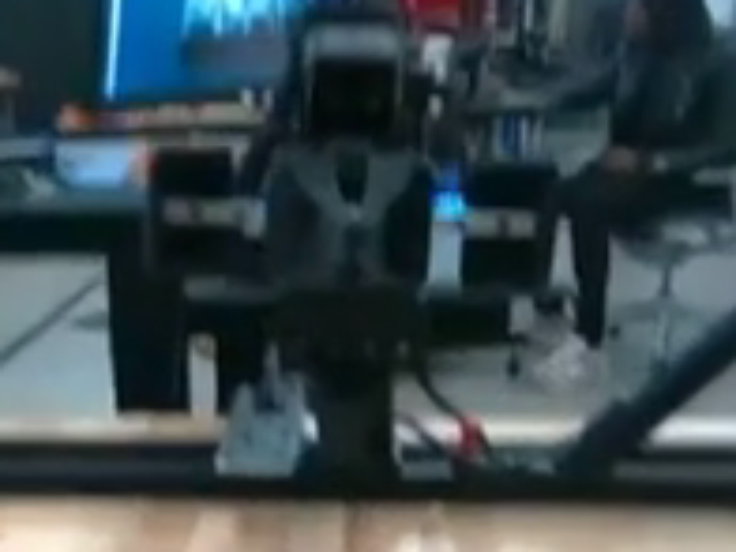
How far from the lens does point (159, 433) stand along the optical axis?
34.54 inches

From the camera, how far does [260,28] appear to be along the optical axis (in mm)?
1349

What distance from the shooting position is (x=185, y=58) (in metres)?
1.19

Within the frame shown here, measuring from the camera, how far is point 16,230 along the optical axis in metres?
1.17

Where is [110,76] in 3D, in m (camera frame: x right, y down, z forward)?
(-0.229, -0.175, 1.071)

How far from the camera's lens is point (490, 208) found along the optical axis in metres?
0.60

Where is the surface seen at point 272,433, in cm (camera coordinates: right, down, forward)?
(-6.7, 10.6, 81.8)

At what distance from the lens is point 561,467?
772mm

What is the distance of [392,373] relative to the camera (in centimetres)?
76.6

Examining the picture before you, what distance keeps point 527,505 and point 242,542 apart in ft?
0.59

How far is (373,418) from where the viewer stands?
767 mm

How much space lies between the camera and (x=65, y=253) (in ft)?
3.84

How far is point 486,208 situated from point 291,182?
10.0 cm

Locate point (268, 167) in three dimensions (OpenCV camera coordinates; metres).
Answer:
(-0.048, -0.050, 0.573)
